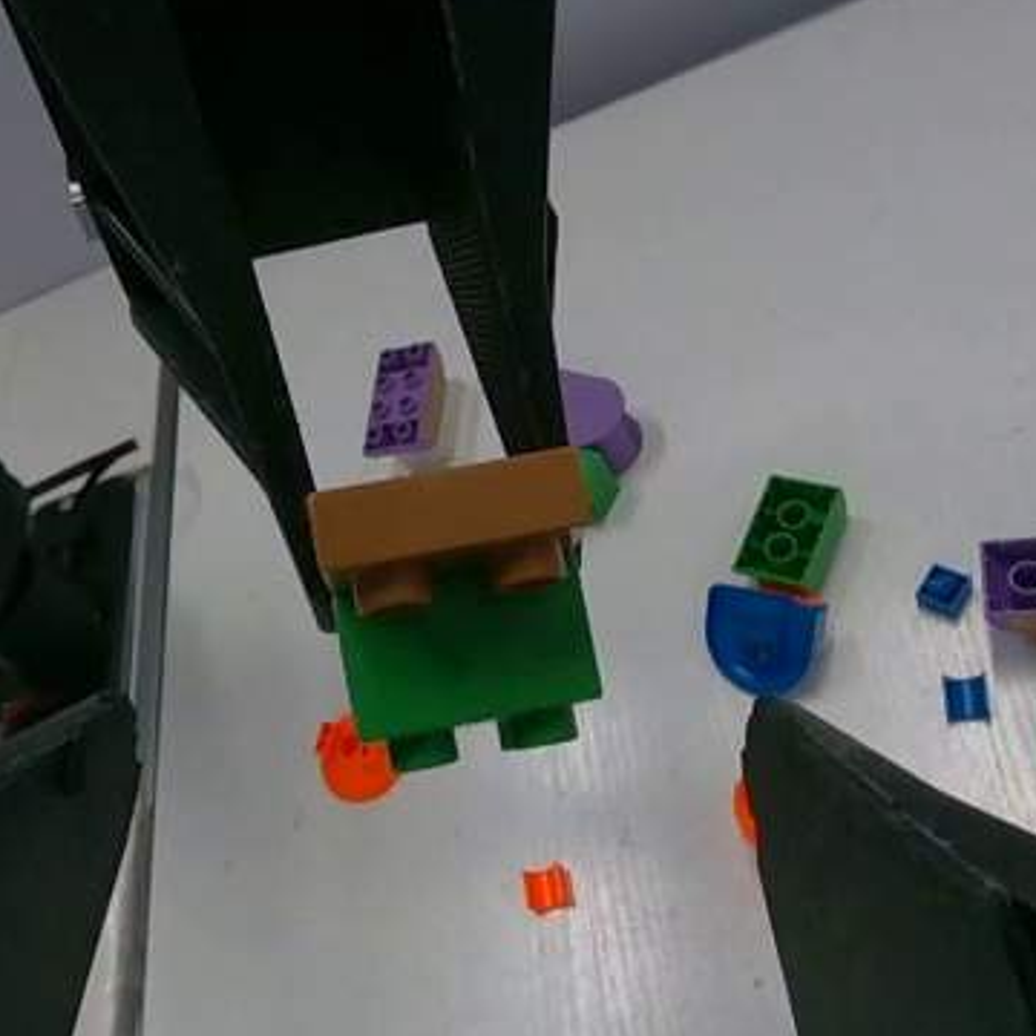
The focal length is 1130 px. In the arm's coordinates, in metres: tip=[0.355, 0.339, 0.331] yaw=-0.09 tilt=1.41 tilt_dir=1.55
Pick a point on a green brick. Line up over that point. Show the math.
Green brick: at (459, 666)
Spot straight below the gripper: (436, 718)
Error right in the image: about 0.008 m
Error up in the image: about 0.002 m
Image right, in the arm's axes = (cos(yaw), sin(yaw)) = (cos(-0.09), sin(-0.09)) = (0.996, -0.090)
Image up, in the arm's axes = (-sin(yaw), cos(yaw)) = (0.090, 0.996)
Move = error right * image right + error up * image up = 0.008 * (0.996, -0.090) + 0.002 * (0.090, 0.996) = (0.008, 0.001) m
Goal = tip + move = (0.355, 0.339) + (0.008, 0.001) = (0.363, 0.340) m
Distance to move = sqrt(0.008^2 + 0.001^2) = 0.008 m
Lined up before the move (within 0.02 m)? 0.008 < 0.02, so yes
